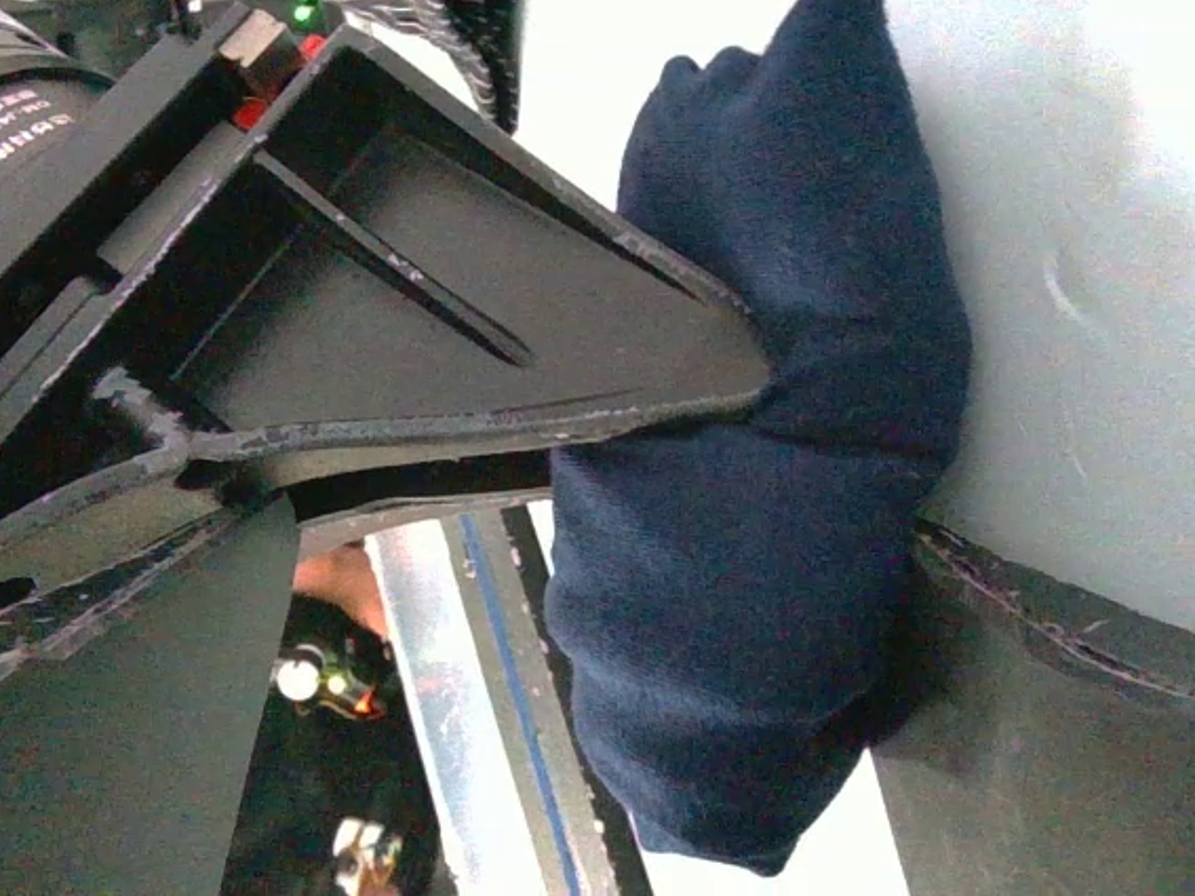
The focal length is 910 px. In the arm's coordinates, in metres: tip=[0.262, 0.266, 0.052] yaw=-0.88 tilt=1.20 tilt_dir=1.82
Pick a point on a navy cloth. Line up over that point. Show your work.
Navy cloth: pixel (730, 542)
Spot straight below the gripper: (558, 498)
Offset right in the picture ≈ 0.039 m
Offset up in the picture ≈ 0.016 m (as if seen from straight overhead; perspective puts the point's pixel below the landing spot)
Picture right, in the arm's axes = (cos(yaw), sin(yaw)) = (cos(-0.88), sin(-0.88)) = (0.637, -0.771)
Picture up, in the arm's axes = (-sin(yaw), cos(yaw)) = (0.771, 0.637)
Move = offset right × picture right + offset up × picture up = 0.039 × (0.637, -0.771) + 0.016 × (0.771, 0.637) = (0.037, -0.020) m
Goal = tip + move = (0.262, 0.266) + (0.037, -0.020) = (0.299, 0.246) m
Distance to move = √(0.037² + (-0.020)²) = 0.042 m
Already lined up (within 0.02 m)? 0.042 ≥ 0.02, so no
